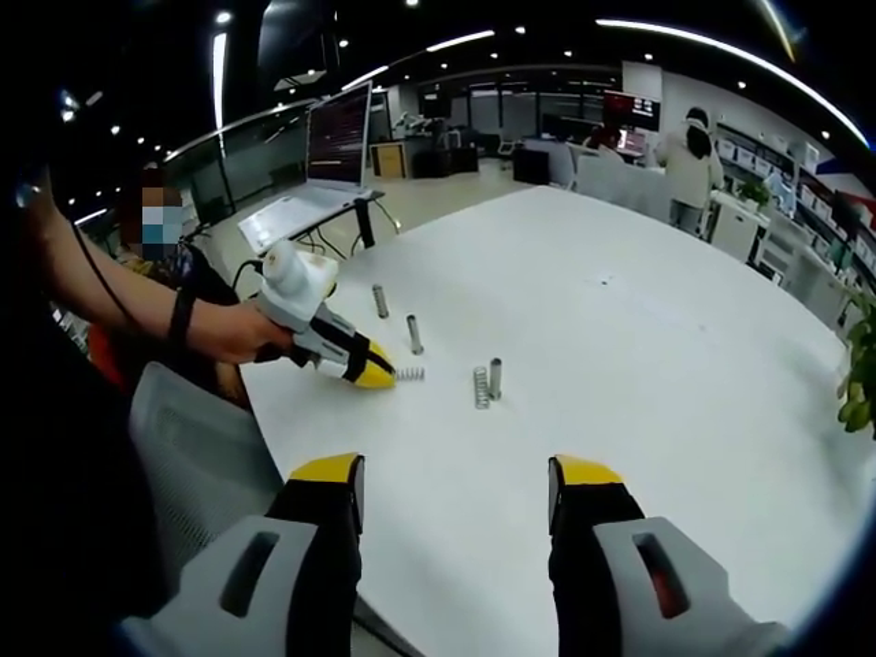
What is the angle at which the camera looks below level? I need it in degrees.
41
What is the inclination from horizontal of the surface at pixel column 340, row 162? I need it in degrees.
77
